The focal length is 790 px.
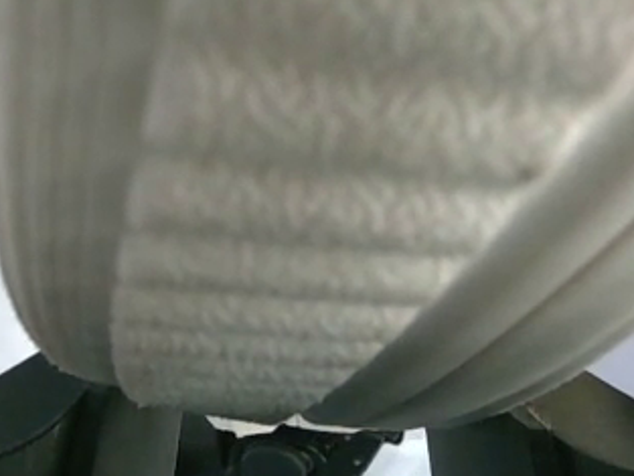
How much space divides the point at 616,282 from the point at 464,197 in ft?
0.06

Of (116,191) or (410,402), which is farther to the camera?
(410,402)

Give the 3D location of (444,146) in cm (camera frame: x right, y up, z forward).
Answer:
(1.0, 0.7, 6.0)

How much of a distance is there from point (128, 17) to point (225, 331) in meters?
0.03

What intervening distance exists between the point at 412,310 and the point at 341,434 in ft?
1.06

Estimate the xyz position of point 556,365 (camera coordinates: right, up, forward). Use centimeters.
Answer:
(2.3, -1.2, 7.9)

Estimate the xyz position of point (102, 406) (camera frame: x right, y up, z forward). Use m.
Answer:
(-0.023, -0.018, 0.085)

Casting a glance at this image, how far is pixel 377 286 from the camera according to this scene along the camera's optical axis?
7.1 cm

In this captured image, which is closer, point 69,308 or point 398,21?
point 398,21

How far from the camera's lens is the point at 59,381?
0.09m

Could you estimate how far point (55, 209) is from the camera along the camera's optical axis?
0.07 metres

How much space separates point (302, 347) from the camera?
0.08 metres

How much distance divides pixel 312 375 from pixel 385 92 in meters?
0.04

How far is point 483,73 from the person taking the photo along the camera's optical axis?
0.06 meters

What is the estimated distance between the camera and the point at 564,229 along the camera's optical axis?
0.214ft

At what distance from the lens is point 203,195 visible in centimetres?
6.4

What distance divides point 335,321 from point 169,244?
18 mm

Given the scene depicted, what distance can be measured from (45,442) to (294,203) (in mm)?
30

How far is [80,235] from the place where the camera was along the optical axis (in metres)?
0.07

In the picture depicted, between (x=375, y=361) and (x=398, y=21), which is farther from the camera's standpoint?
(x=375, y=361)

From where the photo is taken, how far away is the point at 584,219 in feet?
0.21
